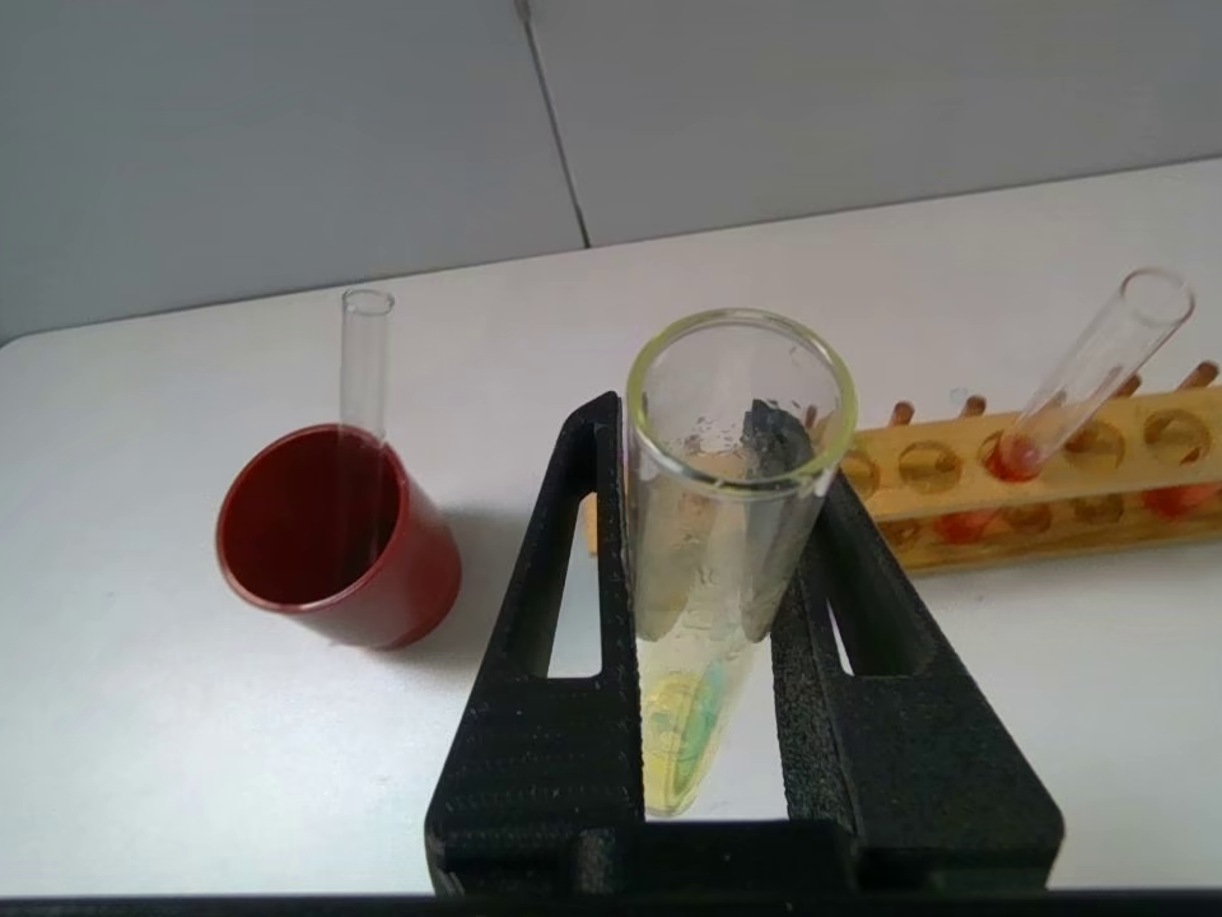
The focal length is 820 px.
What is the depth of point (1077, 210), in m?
0.457
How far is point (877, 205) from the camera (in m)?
0.477
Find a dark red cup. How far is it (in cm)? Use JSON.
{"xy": [308, 501], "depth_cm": 37.5}
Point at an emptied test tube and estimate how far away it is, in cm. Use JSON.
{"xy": [1146, 310], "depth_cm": 21.6}
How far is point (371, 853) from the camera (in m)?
0.355
